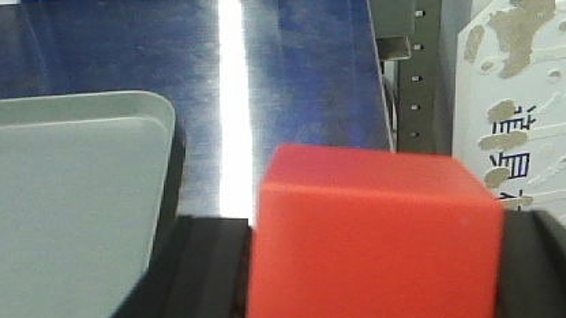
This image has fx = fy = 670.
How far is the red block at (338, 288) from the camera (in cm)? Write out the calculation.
Real span ≈ 3.2 cm
Endpoints: (249, 282), (493, 300)
Span in pixels = √((493 − 249)² + (300 − 282)²) = 245 px
Depth = focal length × real span / span in pixels = 670 × 3.2 / 245 = 8.8 cm
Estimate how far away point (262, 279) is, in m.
0.09
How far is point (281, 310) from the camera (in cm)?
8.8
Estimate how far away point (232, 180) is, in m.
0.41
